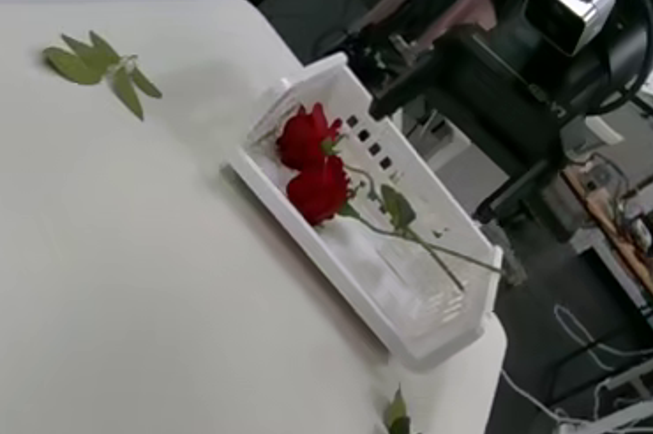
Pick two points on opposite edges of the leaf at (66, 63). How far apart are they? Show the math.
True size ≈ 5.8 cm
Opposite edges: (44, 49), (96, 83)
Size in the image = √((96 − 44)² + (83 − 49)²) = 62 px
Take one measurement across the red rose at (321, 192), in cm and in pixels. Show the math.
True size ≈ 6.6 cm
Opposite edges: (309, 167), (333, 216)
Size in the image = √((333 − 309)² + (216 − 167)²) = 55 px
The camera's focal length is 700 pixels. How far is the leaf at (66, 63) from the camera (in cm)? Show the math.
Distance = focal length × true size / size in the image = 700 × 5.8 / 62 = 65.5 cm
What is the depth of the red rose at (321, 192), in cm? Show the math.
Distance = focal length × true size / size in the image = 700 × 6.6 / 55 = 84.0 cm
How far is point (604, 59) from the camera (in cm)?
44.1
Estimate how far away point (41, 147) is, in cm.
60.2
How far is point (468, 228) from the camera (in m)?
0.984
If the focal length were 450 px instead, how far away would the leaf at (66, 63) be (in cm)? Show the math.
Distance = focal length × true size / size in the image = 450 × 5.8 / 62 = 42.1 cm
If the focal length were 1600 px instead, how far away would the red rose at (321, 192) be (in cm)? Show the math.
Distance = focal length × true size / size in the image = 1600 × 6.6 / 55 = 192.0 cm
